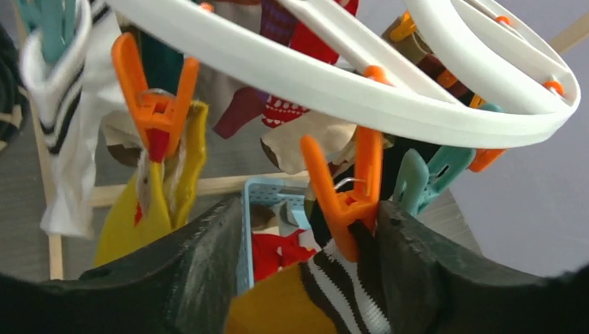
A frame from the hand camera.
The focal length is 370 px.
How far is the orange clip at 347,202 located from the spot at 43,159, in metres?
0.527 metres

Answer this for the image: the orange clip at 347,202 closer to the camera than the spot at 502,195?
yes

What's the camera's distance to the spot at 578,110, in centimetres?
66.0 centimetres

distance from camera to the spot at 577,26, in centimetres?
46.3 centimetres

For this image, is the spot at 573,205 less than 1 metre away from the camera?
yes

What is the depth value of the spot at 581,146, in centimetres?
66.2 centimetres

